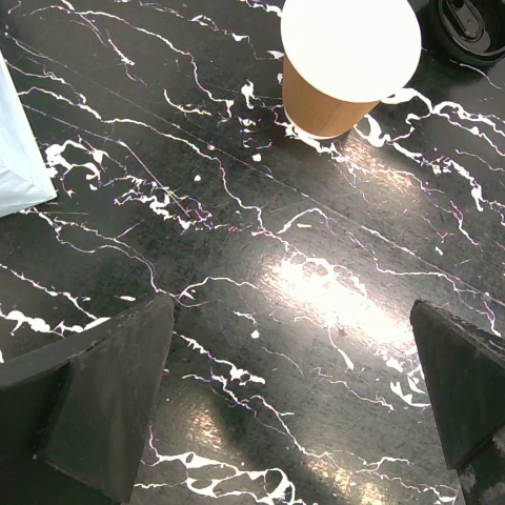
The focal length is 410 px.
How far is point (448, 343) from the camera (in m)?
0.12
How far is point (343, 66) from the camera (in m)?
0.24
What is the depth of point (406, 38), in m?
0.25
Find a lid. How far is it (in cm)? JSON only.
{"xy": [354, 47], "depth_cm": 24.4}
